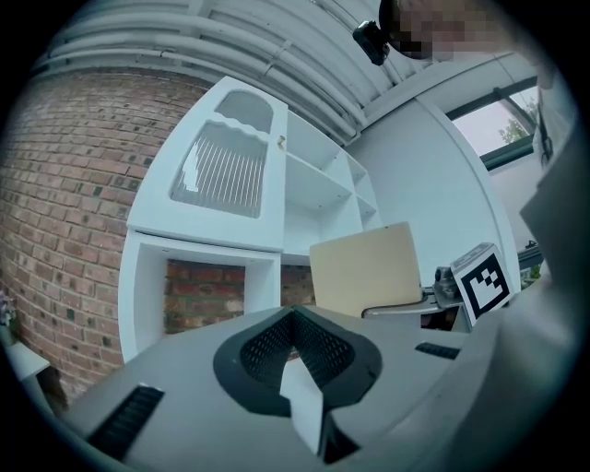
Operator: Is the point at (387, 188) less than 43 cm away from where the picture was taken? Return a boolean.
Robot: False
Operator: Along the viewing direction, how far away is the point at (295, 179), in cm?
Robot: About 53 cm
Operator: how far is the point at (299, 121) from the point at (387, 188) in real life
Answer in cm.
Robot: About 94 cm
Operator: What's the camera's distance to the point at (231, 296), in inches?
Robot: About 19 in
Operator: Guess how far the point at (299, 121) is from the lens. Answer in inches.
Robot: About 22 in
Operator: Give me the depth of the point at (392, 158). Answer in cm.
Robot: About 103 cm
